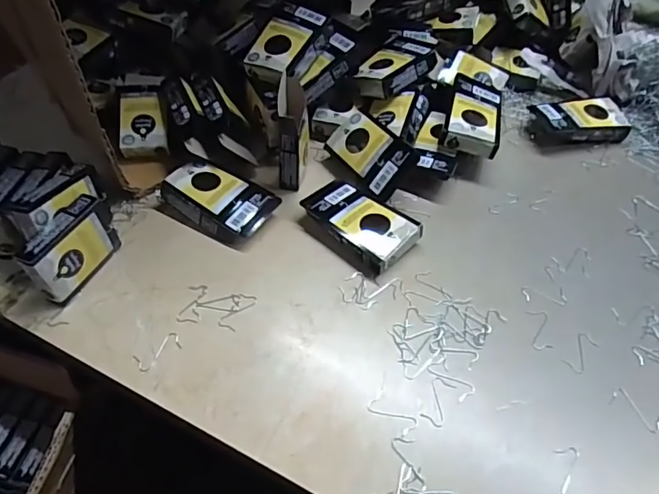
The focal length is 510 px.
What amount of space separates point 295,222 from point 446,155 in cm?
16.3

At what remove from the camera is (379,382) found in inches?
14.56

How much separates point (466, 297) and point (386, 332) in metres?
0.07

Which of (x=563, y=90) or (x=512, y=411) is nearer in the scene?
(x=512, y=411)

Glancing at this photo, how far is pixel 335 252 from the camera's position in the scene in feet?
1.44

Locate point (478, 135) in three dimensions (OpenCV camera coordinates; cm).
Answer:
(14.1, -10.5, 47.8)

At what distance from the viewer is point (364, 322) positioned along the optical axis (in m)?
0.40

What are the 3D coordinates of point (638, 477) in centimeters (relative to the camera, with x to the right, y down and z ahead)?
(20.3, 15.1, 33.3)

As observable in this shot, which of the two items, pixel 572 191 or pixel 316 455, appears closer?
pixel 316 455

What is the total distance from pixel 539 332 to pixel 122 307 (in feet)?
1.08

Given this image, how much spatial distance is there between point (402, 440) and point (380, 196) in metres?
0.21

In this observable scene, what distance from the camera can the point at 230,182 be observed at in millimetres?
464

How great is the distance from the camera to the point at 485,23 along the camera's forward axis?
0.61m

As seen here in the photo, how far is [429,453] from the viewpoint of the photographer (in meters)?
0.34

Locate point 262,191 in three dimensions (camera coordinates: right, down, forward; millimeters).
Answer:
(-61, -51, 461)

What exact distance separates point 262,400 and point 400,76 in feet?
1.12

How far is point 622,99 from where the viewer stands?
579mm

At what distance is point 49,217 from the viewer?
0.39 meters

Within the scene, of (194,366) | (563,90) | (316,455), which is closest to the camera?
(316,455)

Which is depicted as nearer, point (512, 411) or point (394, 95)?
point (512, 411)

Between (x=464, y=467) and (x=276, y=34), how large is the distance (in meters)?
0.41

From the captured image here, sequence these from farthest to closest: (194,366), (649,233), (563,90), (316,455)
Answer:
(563,90)
(649,233)
(194,366)
(316,455)

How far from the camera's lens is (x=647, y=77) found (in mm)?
571
